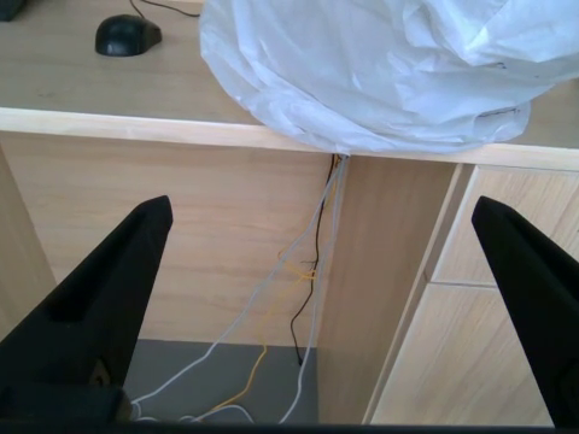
Which is more close to camera, the surface at (214, 134) or the surface at (179, 362)?
surface at (214, 134)
Tell me the distance from the viewpoint to the surface at (391, 132). [millimeters] Digits only.
242
Determine whether the surface at (262, 46) is located at a distance greater than 500 mm from the camera. Write 1 for yes and 0 for no.
0
What's the z-distance of the surface at (99, 210) from the camera (millimeters)? Digits only.
899
what's the real distance the surface at (465, 91) to the surface at (99, 210)
[millimeters] Digits only.
874
dist the surface at (262, 46) to the surface at (214, 134) (millimeters)? Digits only.
77
